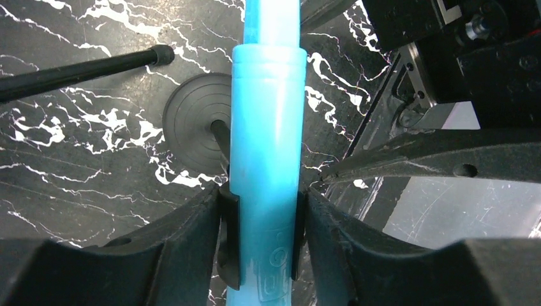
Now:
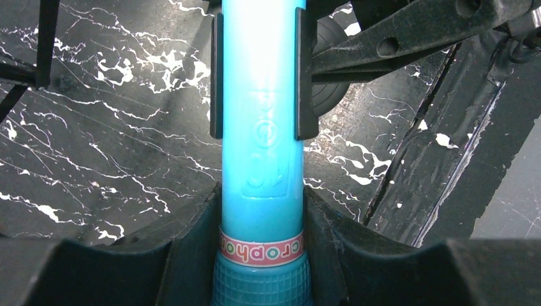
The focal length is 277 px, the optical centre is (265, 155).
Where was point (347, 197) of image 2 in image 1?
hidden
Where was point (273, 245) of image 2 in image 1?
out of view
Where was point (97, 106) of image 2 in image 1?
[16, 170]
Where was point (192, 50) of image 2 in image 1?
[137, 109]
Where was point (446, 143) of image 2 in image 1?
[360, 185]
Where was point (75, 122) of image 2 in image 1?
out of view
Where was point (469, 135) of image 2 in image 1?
[376, 178]
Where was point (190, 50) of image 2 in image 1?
[134, 109]
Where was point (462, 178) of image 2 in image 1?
[369, 211]
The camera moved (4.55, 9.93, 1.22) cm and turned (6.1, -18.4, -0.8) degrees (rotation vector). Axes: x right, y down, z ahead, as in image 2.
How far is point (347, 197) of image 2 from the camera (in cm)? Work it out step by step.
Match in image 1: hidden, so can't triangulate
Depth by eye: about 32.5 cm
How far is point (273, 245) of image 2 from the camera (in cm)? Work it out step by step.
Match in image 1: out of view, so can't triangulate
Depth by eye: about 10.0 cm
